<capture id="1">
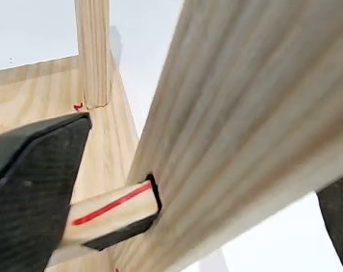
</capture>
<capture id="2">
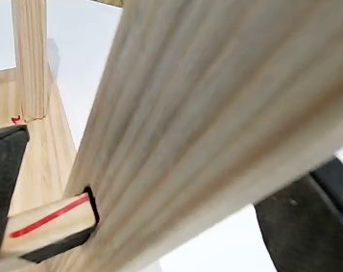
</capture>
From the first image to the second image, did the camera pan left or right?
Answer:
right
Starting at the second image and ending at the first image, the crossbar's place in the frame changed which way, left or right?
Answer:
right
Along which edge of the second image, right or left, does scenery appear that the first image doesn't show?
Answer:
right
